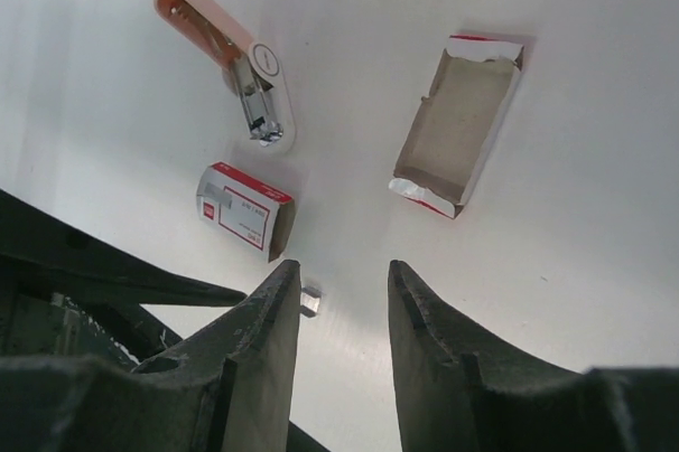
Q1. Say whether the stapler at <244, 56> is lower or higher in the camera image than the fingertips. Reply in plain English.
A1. In the camera image, the stapler at <244, 56> appears higher than the fingertips.

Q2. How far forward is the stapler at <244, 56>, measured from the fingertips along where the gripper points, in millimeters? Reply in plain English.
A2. Moving straight along its axis, the tool tip reaches the level of the stapler at <244, 56> after 168 mm.

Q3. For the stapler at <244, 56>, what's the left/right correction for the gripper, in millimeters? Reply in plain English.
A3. The off-center distance of the stapler at <244, 56> from the gripper centerline is 58 mm to the left.

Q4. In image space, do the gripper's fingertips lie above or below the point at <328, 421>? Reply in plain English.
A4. In the picture, the gripper's fingertips are above the point at <328, 421>.

